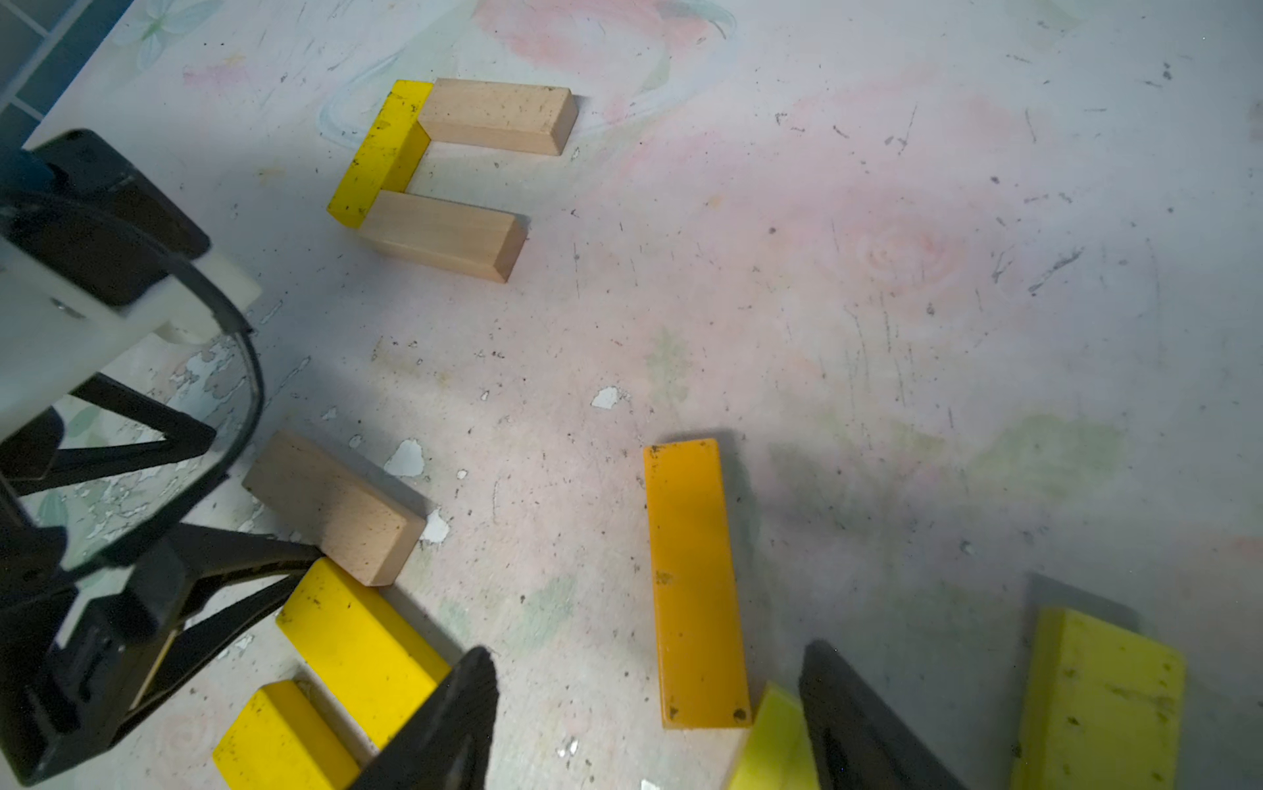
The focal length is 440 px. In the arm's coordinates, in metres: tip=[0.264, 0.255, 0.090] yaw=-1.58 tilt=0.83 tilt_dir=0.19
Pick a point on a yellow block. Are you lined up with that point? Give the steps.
Yellow block: at (704, 684)
Where the gripper would land if lowered straight down: (678, 630)
Gap right in the image ≈ 0.008 m
Gap up in the image ≈ -0.015 m
Image right, in the arm's axes = (cos(yaw), sin(yaw)) = (cos(-1.58), sin(-1.58)) = (-0.009, -1.000)
Image up, in the arm's axes = (-sin(yaw), cos(yaw)) = (1.000, -0.009)
Move = gap right * image right + gap up * image up = 0.008 * (-0.009, -1.000) + (-0.015) * (1.000, -0.009) = (-0.015, -0.008) m
Target = tip + move = (0.264, 0.255) + (-0.015, -0.008) = (0.249, 0.247) m
Length of the move = sqrt((-0.015)^2 + (-0.008)^2) = 0.017 m
Lined up (within 0.02 m)? 0.017 < 0.02, so yes
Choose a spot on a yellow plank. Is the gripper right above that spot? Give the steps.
Yellow plank: at (375, 662)
Where the gripper would land if lowered straight down: (678, 630)
Gap right in the image ≈ -0.118 m
Gap up in the image ≈ -0.014 m
Image right, in the arm's axes = (cos(yaw), sin(yaw)) = (cos(-1.58), sin(-1.58)) = (-0.009, -1.000)
Image up, in the arm's axes = (-sin(yaw), cos(yaw)) = (1.000, -0.009)
Move = gap right * image right + gap up * image up = -0.118 * (-0.009, -1.000) + (-0.014) * (1.000, -0.009) = (-0.013, 0.118) m
Target = tip + move = (0.264, 0.255) + (-0.013, 0.118) = (0.251, 0.373) m
Length of the move = sqrt((-0.013)^2 + 0.118^2) = 0.119 m
Lined up (within 0.02 m)? 0.119 >= 0.02, so no
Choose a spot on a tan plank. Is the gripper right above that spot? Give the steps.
Tan plank: at (506, 116)
Where the gripper would land if lowered straight down: (678, 630)
Gap right in the image ≈ -0.088 m
Gap up in the image ≈ 0.240 m
Image right, in the arm's axes = (cos(yaw), sin(yaw)) = (cos(-1.58), sin(-1.58)) = (-0.009, -1.000)
Image up, in the arm's axes = (-sin(yaw), cos(yaw)) = (1.000, -0.009)
Move = gap right * image right + gap up * image up = -0.088 * (-0.009, -1.000) + 0.240 * (1.000, -0.009) = (0.241, 0.086) m
Target = tip + move = (0.264, 0.255) + (0.241, 0.086) = (0.505, 0.341) m
Length of the move = sqrt(0.241^2 + 0.086^2) = 0.256 m
Lined up (within 0.02 m)? 0.256 >= 0.02, so no
